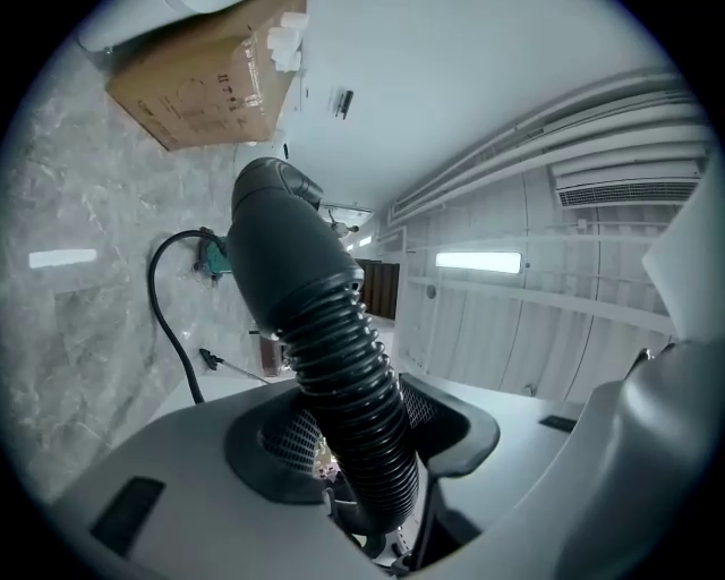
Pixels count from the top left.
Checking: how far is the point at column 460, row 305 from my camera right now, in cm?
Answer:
It's about 220.5 cm away.
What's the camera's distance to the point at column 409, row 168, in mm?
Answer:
It's about 2146 mm away.
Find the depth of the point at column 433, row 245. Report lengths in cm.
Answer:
274.7 cm or so.
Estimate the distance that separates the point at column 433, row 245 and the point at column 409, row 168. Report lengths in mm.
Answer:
My estimate is 1293 mm.
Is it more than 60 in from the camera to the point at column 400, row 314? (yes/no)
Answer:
yes
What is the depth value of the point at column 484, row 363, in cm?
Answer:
Looks like 176.1 cm.
